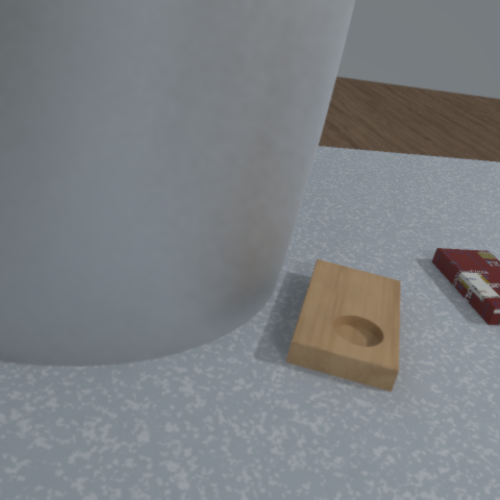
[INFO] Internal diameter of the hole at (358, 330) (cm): 2.3
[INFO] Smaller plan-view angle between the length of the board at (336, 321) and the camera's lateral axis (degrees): 76
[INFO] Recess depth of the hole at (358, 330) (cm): 0.5
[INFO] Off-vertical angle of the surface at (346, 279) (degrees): 90
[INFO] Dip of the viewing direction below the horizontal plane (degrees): 28
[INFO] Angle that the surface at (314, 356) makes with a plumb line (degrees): 0
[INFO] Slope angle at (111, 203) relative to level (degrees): 88
